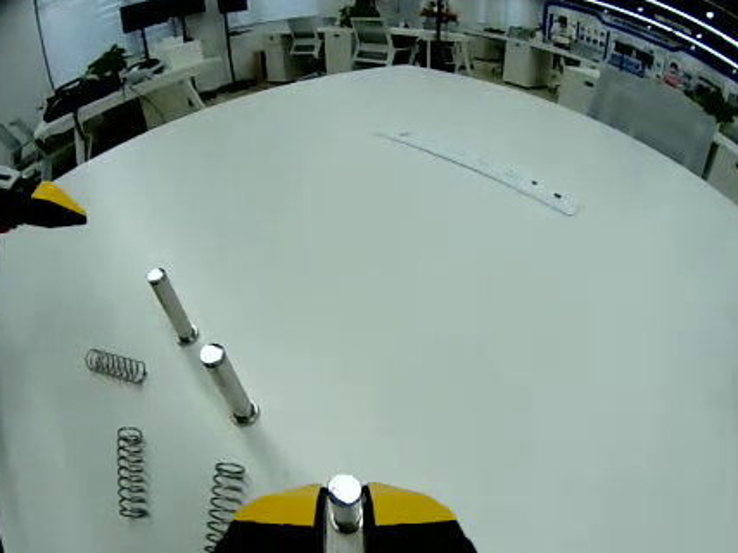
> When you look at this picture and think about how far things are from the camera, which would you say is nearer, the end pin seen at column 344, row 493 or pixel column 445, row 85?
end pin seen at column 344, row 493
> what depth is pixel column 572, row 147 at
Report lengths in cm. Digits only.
53.7
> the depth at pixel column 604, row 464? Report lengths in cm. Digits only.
15.9
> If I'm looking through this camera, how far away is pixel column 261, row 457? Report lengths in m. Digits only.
0.169
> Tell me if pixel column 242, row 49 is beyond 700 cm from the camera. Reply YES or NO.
NO
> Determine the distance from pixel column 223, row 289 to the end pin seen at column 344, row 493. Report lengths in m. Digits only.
0.201
